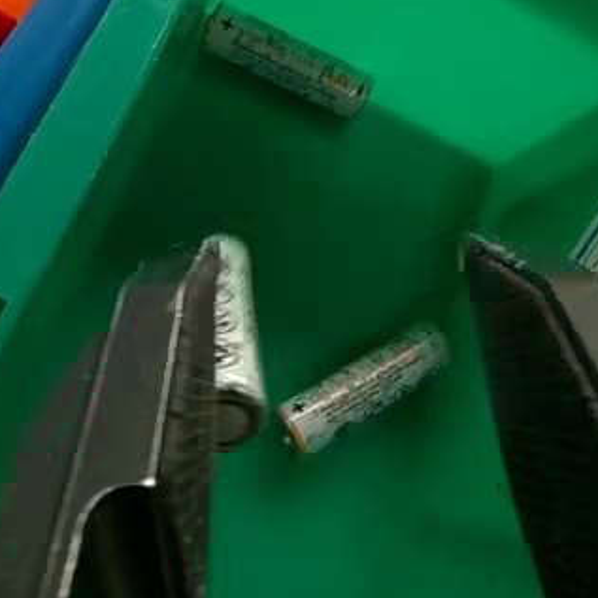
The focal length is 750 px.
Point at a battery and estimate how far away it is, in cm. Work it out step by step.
Position in the image: (378, 380)
Edge pixels: (353, 364), (380, 409)
Size in pixels = √((380 − 353)² + (409 − 364)²) = 52 px
Physical size ≈ 1.3 cm
Distance from the camera = focal length × physical size ÷ size in pixels = 750 × 1.3 ÷ 52 = 18.8 cm
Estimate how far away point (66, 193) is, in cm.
10.8
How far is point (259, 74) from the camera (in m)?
0.209
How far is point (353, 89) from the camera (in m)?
0.208
